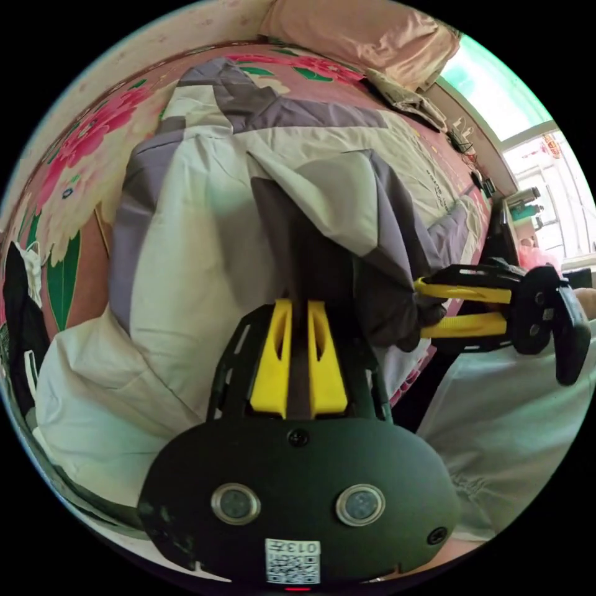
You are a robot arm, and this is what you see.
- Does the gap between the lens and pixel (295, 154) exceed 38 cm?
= nope
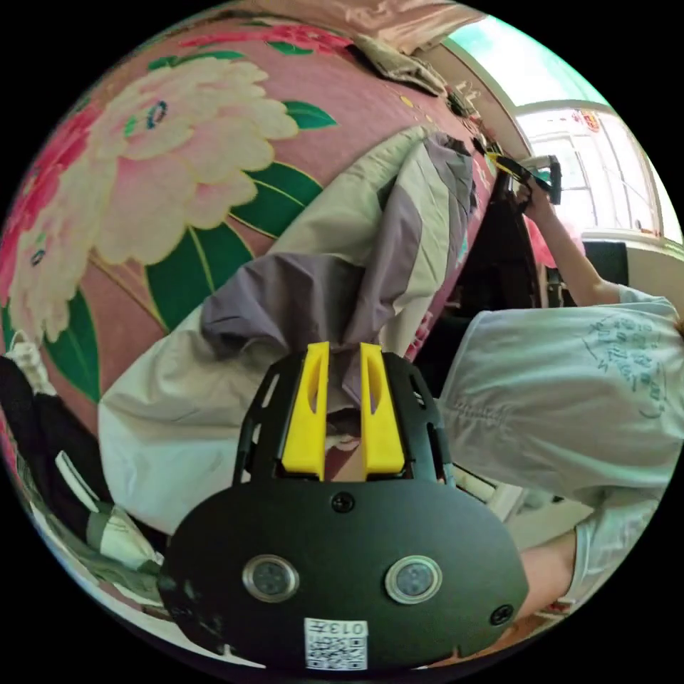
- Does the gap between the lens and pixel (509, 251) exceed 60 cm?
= yep
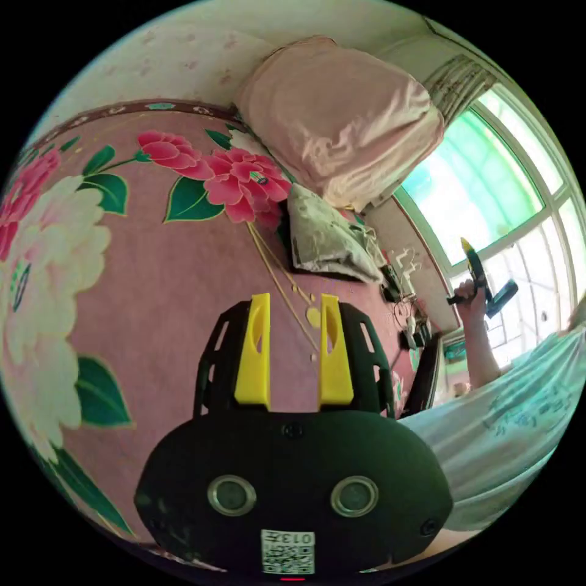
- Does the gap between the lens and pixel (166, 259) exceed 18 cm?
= yep
